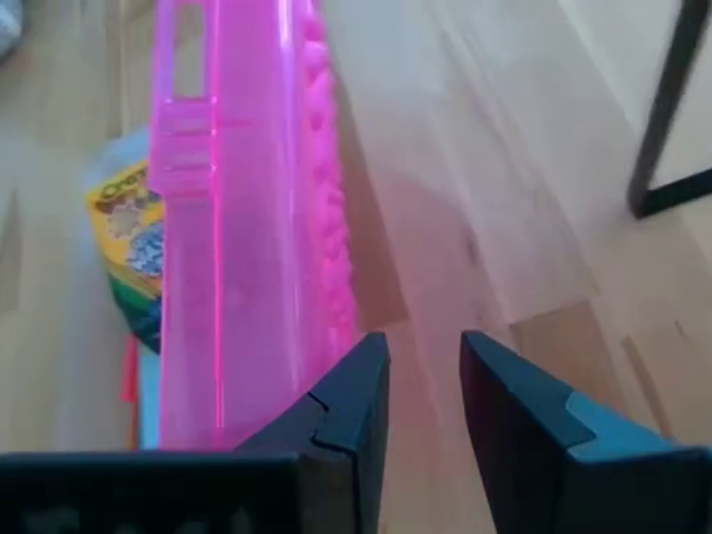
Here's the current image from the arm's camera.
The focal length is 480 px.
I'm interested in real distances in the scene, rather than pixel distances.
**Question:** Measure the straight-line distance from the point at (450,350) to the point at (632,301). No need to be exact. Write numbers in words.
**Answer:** eight centimetres

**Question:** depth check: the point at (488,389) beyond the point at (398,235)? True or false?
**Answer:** false

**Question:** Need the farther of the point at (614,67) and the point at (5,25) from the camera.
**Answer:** the point at (5,25)

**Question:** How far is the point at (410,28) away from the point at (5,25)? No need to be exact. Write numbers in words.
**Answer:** thirty-eight centimetres

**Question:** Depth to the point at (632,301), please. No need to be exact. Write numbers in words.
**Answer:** twenty centimetres

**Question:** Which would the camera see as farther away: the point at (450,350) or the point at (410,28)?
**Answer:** the point at (410,28)

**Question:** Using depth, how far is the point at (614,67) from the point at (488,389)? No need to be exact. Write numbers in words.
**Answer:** twenty-three centimetres

